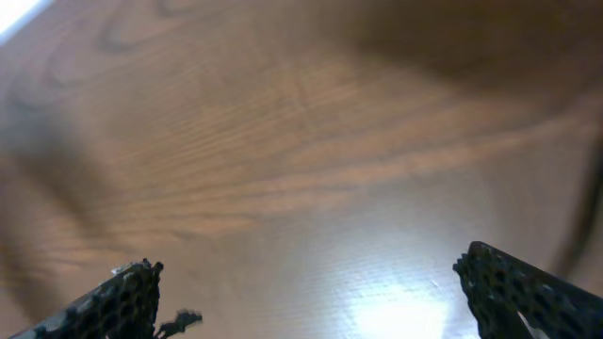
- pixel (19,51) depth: 41.7 cm.
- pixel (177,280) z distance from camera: 32.3 cm.
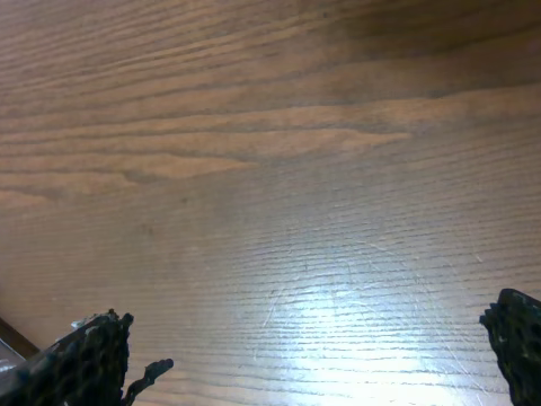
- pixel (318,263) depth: 24.5 cm.
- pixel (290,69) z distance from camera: 23.9 cm.
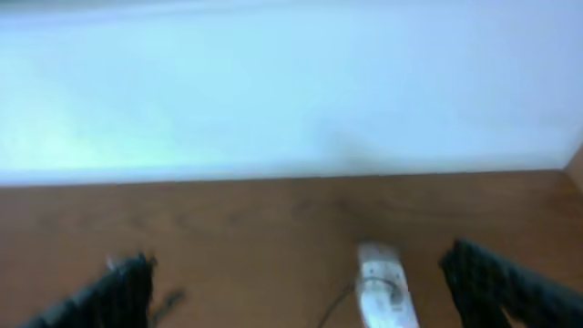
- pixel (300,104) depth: 53.0 cm.
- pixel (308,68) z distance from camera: 48.0 cm.
